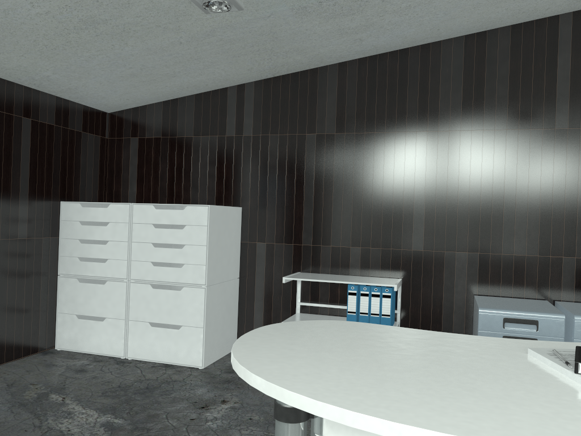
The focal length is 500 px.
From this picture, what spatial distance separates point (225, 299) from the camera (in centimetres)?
388

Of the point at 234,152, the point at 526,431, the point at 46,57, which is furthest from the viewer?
the point at 234,152

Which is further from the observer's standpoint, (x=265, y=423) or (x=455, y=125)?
(x=455, y=125)

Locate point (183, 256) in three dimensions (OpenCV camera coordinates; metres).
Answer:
(-0.77, 0.28, 3.61)

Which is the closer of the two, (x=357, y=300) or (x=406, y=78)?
(x=357, y=300)

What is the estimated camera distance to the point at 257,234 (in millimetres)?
4083

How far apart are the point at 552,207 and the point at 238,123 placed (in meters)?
2.44

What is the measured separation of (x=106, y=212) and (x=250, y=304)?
1.33m

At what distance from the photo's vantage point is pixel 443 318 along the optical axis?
366 cm

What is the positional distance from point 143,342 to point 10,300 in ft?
3.20

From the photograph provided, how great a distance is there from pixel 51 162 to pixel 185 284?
57.2 inches

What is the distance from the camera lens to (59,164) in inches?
156

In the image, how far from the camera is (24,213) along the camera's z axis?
366 cm

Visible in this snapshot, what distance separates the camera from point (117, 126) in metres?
4.50

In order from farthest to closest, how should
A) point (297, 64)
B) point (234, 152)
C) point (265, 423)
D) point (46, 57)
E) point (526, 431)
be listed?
point (234, 152) > point (297, 64) > point (46, 57) > point (265, 423) > point (526, 431)

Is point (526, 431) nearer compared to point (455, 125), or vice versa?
point (526, 431)

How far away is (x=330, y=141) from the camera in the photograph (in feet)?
12.9

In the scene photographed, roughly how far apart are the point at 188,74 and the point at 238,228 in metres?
1.25

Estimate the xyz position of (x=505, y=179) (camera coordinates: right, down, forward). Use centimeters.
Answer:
(151, -27, 354)

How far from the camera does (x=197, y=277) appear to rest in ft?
11.8

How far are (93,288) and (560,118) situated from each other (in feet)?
11.8

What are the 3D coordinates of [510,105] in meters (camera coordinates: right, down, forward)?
(1.55, -0.79, 3.54)

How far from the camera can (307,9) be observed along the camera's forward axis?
298cm
